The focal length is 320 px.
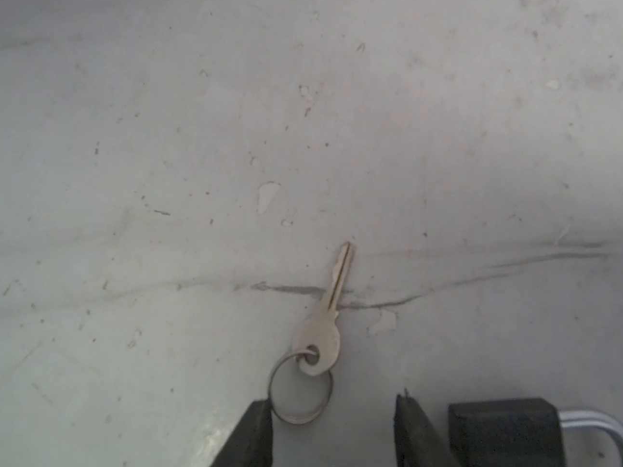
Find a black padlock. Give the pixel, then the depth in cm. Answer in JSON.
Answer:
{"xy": [509, 446], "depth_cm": 8.7}

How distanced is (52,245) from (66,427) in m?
0.06

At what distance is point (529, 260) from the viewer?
0.10 m

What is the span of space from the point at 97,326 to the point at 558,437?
14.3cm

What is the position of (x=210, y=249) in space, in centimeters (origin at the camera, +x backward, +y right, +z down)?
(-11.3, -3.4, 0.5)

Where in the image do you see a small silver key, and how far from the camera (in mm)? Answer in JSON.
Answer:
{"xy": [330, 311], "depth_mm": 106}

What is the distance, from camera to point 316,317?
4.16 inches

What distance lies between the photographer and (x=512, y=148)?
108mm

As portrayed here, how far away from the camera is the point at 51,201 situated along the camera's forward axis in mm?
120

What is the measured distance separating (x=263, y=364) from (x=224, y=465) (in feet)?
0.12

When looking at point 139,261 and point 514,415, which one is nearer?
point 514,415

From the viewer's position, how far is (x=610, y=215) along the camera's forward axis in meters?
0.10

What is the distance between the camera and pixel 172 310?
0.11 m

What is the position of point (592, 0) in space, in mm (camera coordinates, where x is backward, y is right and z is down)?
(-112, 103, -80)

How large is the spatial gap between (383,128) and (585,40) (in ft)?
0.26

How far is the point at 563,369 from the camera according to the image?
98mm

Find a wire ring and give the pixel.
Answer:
(300, 395)

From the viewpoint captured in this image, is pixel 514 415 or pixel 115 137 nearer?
pixel 514 415

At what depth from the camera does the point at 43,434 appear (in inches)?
4.32
